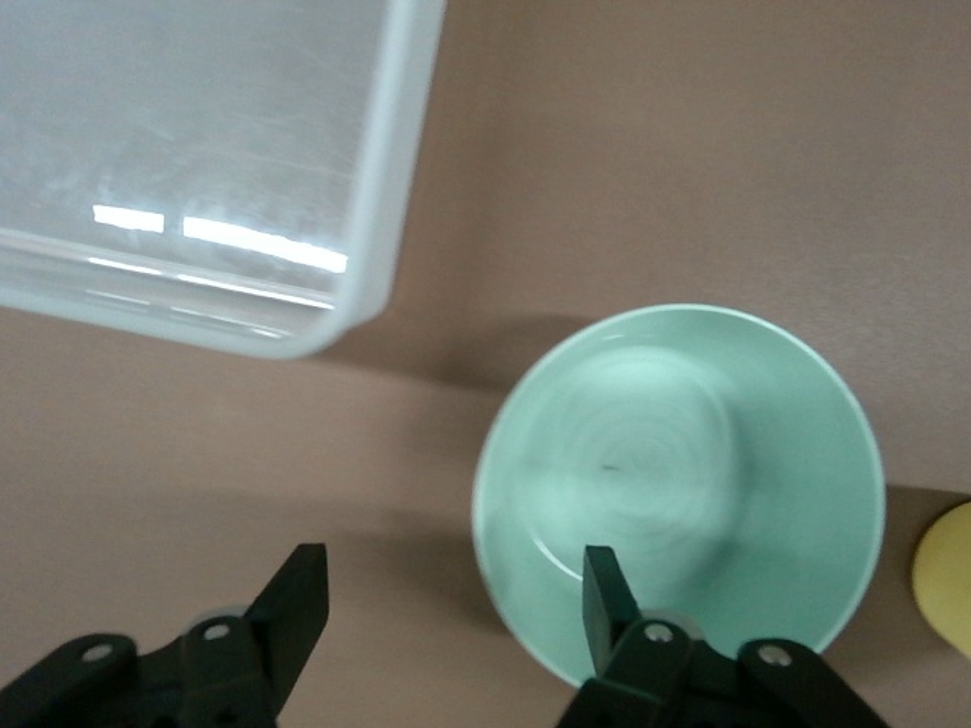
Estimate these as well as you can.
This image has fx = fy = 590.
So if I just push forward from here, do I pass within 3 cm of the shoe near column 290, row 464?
shoe not found
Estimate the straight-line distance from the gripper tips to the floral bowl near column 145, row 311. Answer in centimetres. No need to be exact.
floral bowl not found
